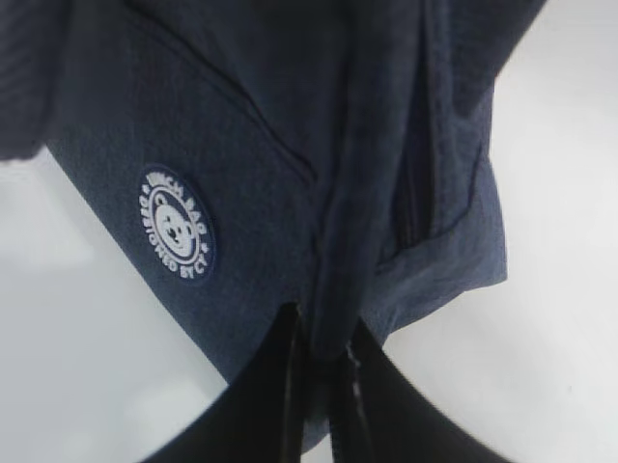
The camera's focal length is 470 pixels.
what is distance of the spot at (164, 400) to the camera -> About 22.9 centimeters.
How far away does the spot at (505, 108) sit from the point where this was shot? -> It's 28.5 centimeters away.
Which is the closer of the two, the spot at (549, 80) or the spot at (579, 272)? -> That would be the spot at (579, 272).
